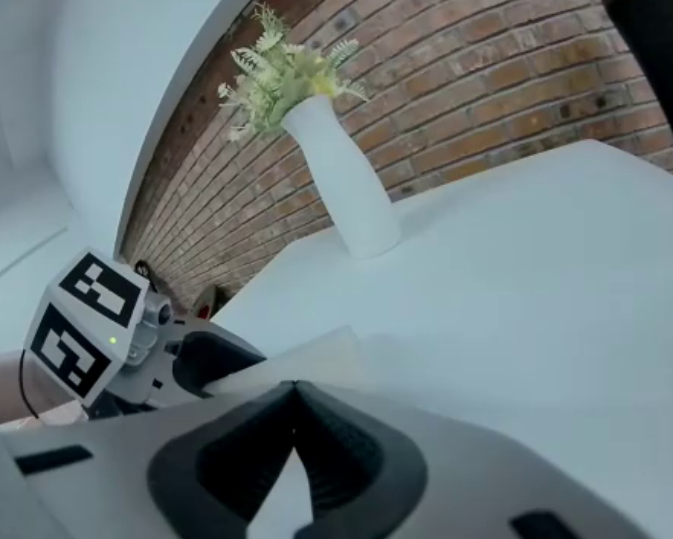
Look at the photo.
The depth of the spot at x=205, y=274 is 136.9cm.
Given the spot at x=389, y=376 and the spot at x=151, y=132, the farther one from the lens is the spot at x=151, y=132.
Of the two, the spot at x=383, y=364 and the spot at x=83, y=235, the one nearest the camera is the spot at x=383, y=364.
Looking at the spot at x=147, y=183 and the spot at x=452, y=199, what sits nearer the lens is the spot at x=452, y=199.
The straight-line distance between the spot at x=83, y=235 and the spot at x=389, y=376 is 349.8cm.
